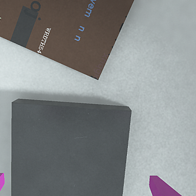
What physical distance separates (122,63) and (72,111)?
0.073 meters

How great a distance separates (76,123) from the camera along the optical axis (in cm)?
21.6

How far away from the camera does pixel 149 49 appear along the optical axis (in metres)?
0.226

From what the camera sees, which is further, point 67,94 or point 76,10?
point 67,94

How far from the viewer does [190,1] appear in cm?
21.9

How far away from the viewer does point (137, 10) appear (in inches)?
8.63

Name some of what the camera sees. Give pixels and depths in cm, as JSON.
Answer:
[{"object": "box", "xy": [68, 148], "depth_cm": 22.1}]

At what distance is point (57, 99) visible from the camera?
23.3 centimetres

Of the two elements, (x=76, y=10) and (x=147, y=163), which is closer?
(x=76, y=10)

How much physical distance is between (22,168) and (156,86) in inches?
6.55

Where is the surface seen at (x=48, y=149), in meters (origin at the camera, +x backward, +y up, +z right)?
(-0.221, -0.053, -0.051)

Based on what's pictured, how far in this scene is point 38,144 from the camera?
21.9 centimetres

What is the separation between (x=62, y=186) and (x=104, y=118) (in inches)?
3.40

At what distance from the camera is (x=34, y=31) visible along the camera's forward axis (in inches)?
8.28

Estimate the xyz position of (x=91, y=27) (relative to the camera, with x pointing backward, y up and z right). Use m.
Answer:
(-0.211, 0.069, -0.006)

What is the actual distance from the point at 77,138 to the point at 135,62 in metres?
0.099

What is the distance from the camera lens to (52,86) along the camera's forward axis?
0.231 meters
